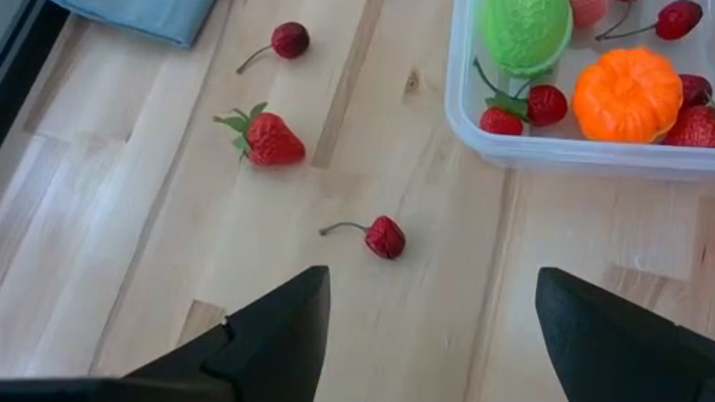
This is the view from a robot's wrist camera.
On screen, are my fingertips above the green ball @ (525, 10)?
no
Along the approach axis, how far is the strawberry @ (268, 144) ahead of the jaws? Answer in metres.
0.167
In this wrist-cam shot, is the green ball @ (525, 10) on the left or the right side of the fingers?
right
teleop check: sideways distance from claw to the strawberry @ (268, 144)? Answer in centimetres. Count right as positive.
-8.4
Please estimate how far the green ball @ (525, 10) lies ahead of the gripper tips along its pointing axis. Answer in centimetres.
16.5
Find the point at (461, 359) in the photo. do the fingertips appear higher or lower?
higher
